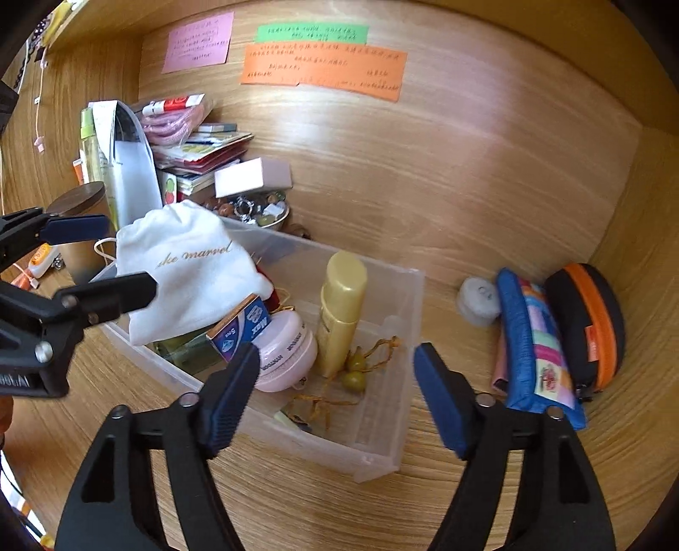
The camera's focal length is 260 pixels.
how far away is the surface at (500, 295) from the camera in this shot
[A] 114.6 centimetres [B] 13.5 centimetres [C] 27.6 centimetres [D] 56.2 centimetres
[C]
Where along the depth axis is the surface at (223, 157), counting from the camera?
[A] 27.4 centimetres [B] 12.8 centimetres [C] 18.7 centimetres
[A]
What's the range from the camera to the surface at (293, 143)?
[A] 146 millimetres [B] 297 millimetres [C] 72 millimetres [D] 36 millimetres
[B]
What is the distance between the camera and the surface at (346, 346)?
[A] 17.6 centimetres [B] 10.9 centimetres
[A]
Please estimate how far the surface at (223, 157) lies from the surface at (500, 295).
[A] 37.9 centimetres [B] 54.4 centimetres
[A]
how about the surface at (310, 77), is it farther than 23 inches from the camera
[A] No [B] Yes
[A]
